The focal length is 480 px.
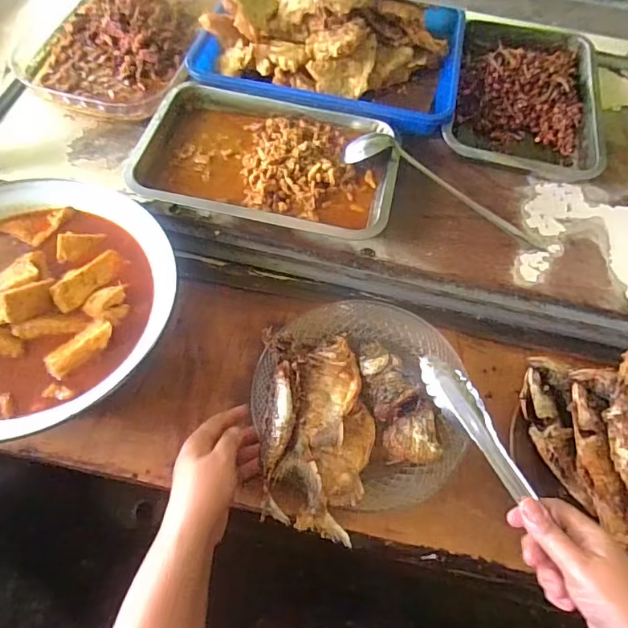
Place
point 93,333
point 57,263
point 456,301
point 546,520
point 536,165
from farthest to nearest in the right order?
point 536,165, point 456,301, point 57,263, point 93,333, point 546,520

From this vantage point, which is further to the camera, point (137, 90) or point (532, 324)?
point (137, 90)

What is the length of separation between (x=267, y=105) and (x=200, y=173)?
0.14 metres

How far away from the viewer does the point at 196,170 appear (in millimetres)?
592

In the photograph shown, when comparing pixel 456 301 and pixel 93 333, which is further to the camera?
pixel 456 301

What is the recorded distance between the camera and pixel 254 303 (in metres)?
0.57

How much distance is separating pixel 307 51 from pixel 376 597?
70.5 centimetres

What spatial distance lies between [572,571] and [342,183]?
44.5 cm

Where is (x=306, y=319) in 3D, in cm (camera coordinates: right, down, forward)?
(-0.9, 0.6, 53.7)

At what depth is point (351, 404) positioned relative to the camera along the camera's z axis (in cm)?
47.1

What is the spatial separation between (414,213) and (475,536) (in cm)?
36.2

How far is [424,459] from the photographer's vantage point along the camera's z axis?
1.482ft

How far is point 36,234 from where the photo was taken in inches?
20.51

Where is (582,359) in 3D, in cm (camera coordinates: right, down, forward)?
(32.0, 5.4, 57.0)

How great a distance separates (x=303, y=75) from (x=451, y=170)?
237mm

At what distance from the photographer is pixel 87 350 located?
0.45 metres

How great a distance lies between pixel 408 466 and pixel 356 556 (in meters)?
0.21

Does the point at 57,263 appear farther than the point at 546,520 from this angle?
Yes

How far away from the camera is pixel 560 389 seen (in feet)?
1.59

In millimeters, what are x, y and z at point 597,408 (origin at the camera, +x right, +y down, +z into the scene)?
(274, 91, 463)

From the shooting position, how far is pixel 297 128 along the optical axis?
61.0 centimetres

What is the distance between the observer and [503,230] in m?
0.57

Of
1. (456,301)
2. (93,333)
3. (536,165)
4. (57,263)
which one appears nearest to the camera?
(93,333)
